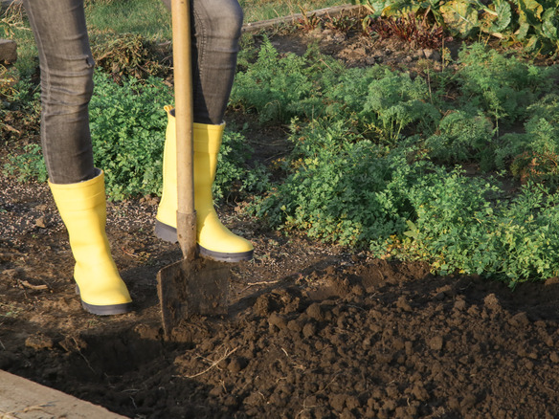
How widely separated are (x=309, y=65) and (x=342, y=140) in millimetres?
1886

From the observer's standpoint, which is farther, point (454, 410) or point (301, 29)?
point (301, 29)

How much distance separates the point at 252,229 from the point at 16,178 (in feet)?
5.28

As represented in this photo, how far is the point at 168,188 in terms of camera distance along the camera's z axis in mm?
3062

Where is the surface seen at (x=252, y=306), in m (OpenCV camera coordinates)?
(-0.11, 0.41, 3.08)

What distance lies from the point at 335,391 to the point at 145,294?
1.16 metres

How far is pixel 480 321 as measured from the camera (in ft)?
9.22

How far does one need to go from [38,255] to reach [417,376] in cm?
200

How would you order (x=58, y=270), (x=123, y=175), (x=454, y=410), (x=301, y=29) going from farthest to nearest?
1. (x=301, y=29)
2. (x=123, y=175)
3. (x=58, y=270)
4. (x=454, y=410)

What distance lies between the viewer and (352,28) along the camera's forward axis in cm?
741

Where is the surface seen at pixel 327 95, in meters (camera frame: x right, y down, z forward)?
(0.34, -0.81, 5.23)

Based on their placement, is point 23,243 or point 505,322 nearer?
point 505,322

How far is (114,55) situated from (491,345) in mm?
4271

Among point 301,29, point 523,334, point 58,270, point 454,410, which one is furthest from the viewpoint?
point 301,29

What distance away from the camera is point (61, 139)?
2750mm

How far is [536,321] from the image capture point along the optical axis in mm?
2829

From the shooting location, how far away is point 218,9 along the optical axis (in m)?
2.68

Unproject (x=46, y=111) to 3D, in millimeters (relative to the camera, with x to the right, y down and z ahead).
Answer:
(-857, -361, 2734)

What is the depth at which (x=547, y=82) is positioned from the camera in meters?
5.58

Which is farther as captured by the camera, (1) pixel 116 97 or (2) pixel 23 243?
(1) pixel 116 97

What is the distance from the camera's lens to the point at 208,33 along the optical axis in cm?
274

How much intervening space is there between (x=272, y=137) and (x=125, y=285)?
2.37 metres

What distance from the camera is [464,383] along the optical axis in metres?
2.44
